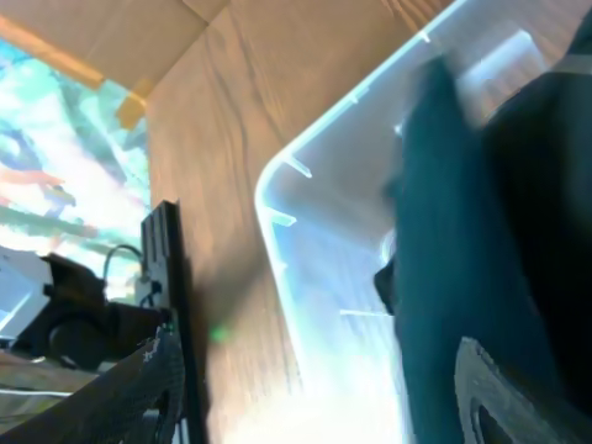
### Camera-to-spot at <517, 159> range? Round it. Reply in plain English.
The z-distance from the camera to the spot at <517, 159> is 18 cm.

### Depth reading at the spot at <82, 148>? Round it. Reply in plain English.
The estimated depth of the spot at <82, 148> from the camera is 92 cm.

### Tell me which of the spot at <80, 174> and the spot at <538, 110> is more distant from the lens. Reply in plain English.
Ranking the spot at <80, 174> and the spot at <538, 110> by depth, the farther comes out as the spot at <80, 174>.

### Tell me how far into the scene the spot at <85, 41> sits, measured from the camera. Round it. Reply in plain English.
In camera coordinates, the spot at <85, 41> has a depth of 74 cm.

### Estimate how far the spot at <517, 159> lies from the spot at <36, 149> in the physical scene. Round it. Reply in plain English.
From the spot at <36, 149> to the spot at <517, 159> it is 98 cm.

